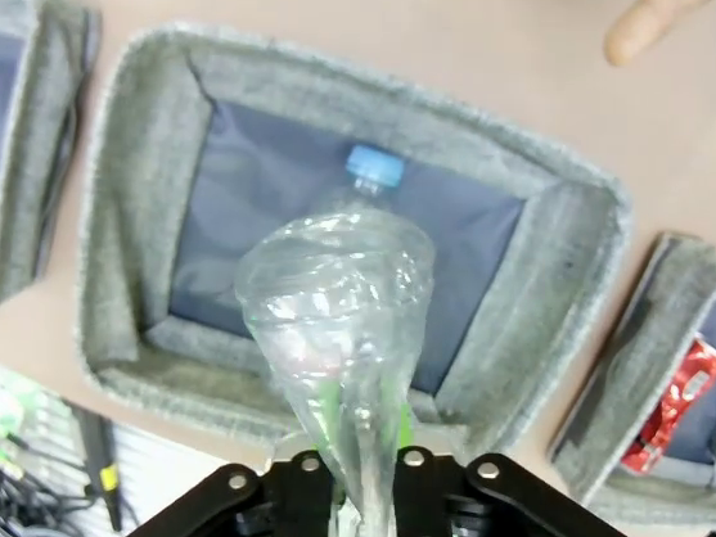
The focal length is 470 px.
How far is the spot at pixel (212, 283) from where the picture was taken? (in inches) A rough figure will do. Reply in plain English.

The camera is 12 inches from the spot at pixel (212, 283).

Check which of the spot at pixel (97, 422) and the spot at pixel (712, 325) is farther from the camera. Reply in plain English.

The spot at pixel (97, 422) sits farther back.

does the spot at pixel (437, 202) exceed 20 inches in distance from the camera
Return a boolean.

False

Let me know the depth of the spot at pixel (635, 402). (in inches) A rough figure will do. Reply in plain English.

11 inches.

Please report the distance between the lens and the spot at pixel (402, 163). (in inches) A rough figure will do. Reply in plain English.

I'd estimate 12 inches.

